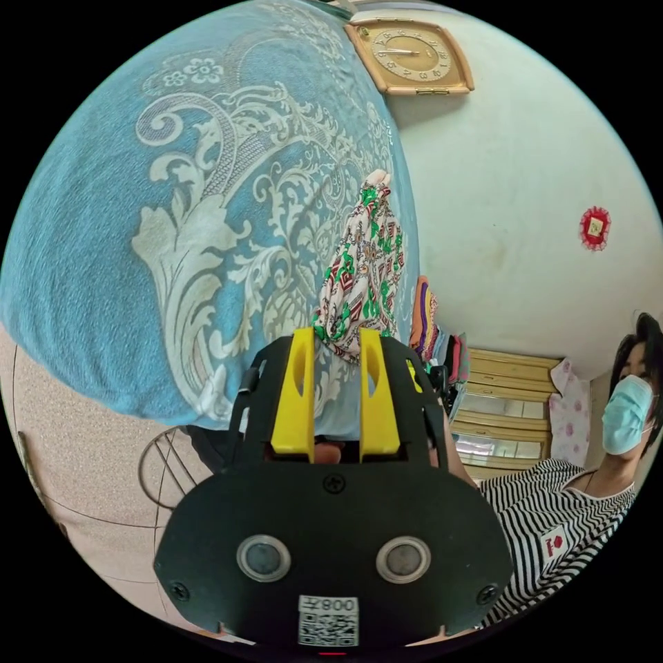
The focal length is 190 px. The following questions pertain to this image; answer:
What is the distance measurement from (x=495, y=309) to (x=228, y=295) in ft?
7.168

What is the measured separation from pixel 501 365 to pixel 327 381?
107.22 inches

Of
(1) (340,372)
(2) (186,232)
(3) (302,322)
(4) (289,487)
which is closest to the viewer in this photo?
(4) (289,487)

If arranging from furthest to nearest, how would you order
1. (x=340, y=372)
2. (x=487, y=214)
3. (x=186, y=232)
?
(x=487, y=214) → (x=340, y=372) → (x=186, y=232)

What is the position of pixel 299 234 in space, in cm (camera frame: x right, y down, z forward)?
(-4.3, -13.0, 22.3)

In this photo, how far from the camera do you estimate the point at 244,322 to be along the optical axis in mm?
168

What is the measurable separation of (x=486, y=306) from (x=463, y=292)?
0.337 meters

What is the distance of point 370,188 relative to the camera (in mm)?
371

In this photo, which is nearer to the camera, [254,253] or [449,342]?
[254,253]

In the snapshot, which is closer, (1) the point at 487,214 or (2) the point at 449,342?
(1) the point at 487,214

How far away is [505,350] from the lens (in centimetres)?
199.4

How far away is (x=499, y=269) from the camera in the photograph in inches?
45.17

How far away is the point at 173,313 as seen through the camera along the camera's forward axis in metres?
0.111

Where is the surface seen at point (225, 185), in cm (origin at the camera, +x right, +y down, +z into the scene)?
(-9.5, -13.4, 12.3)

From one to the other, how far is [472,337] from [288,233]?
2.585 metres

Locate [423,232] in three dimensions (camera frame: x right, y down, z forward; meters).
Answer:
(0.645, -0.753, 1.183)

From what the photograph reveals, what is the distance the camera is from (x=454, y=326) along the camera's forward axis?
6.612 ft

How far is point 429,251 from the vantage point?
130.7 centimetres

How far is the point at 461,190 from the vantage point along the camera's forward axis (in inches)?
31.52

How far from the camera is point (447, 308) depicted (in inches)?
71.30

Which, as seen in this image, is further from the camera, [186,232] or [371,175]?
[371,175]

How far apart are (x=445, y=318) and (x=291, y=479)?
229.9 centimetres

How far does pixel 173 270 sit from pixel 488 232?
1.587 metres
